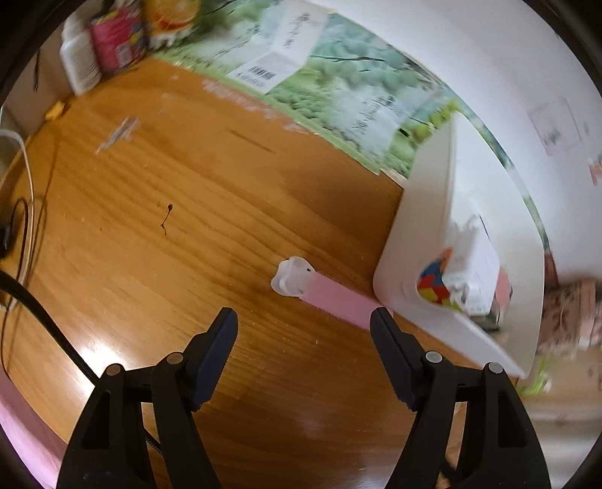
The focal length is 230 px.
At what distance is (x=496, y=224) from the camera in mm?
290

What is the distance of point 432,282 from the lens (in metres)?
0.18

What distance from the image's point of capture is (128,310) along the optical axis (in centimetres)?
13.5

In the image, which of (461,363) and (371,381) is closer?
(371,381)

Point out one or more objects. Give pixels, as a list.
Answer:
- pink case (334,298)

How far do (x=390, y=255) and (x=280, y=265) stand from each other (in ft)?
0.31

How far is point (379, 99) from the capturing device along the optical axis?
0.793 ft

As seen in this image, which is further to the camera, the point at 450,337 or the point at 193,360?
the point at 450,337

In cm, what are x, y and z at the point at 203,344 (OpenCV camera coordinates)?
(-3.8, 3.6, 7.9)

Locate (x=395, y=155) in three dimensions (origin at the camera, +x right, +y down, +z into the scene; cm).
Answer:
(11.6, -11.9, 25.1)

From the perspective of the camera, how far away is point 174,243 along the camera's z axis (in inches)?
6.20

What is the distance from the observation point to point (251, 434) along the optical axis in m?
0.14

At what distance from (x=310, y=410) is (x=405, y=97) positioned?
0.35 metres

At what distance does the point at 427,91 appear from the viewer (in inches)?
7.70

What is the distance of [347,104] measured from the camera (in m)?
0.24

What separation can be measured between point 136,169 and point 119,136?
54mm

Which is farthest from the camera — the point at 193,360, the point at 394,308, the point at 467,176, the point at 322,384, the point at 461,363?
the point at 467,176

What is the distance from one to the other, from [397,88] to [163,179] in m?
0.28
